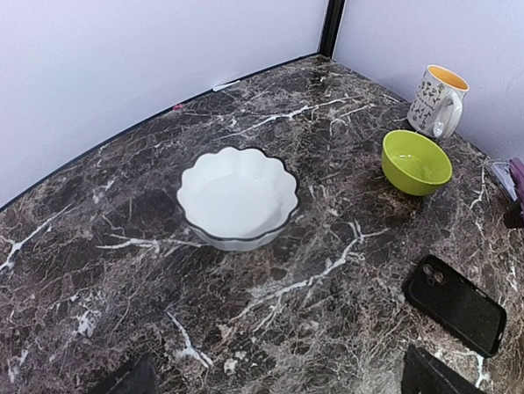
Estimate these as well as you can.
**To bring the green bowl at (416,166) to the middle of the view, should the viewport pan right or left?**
right

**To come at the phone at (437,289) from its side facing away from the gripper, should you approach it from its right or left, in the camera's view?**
right

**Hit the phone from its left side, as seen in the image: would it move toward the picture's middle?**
no

